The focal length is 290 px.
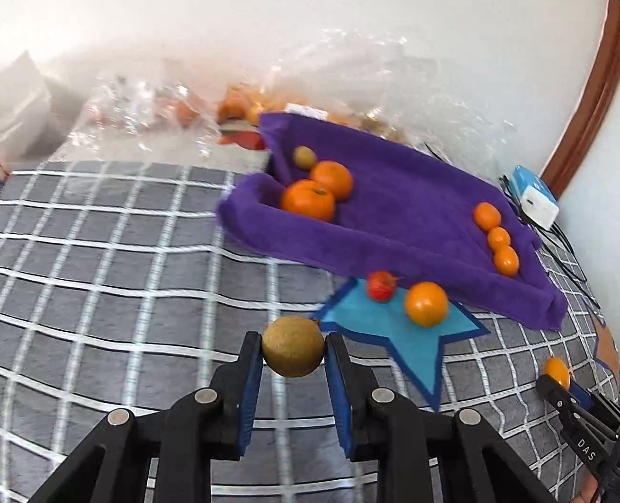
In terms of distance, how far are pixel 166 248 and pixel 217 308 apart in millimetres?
65

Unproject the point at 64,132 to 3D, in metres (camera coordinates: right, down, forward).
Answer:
(-0.416, -0.215, 0.336)

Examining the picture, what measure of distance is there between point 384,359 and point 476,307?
12.3 centimetres

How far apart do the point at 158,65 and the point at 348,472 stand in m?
0.45

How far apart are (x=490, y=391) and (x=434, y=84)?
0.45 m

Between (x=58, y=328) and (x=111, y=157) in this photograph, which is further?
(x=111, y=157)

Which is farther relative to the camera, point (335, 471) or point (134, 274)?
point (134, 274)

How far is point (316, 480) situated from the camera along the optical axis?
117 millimetres

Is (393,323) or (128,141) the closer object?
(393,323)

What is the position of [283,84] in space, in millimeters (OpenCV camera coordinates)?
(-34, -238, 364)

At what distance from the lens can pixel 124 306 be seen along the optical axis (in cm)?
15.7

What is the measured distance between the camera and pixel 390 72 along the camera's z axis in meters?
0.38

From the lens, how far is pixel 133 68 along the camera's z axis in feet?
0.86

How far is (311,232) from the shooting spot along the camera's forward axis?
0.20 metres

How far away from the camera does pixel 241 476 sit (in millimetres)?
110

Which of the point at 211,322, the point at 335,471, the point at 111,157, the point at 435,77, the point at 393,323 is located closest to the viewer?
the point at 335,471

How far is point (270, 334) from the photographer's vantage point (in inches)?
4.18

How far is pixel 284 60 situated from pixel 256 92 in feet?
0.21

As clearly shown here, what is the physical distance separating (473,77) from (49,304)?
660 mm

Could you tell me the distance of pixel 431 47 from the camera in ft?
1.22

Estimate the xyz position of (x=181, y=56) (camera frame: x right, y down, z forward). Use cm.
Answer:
(-19.9, -32.0, 35.8)

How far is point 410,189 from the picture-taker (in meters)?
0.34

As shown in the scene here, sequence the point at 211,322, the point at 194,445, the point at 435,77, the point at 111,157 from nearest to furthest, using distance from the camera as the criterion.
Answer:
the point at 194,445
the point at 211,322
the point at 111,157
the point at 435,77
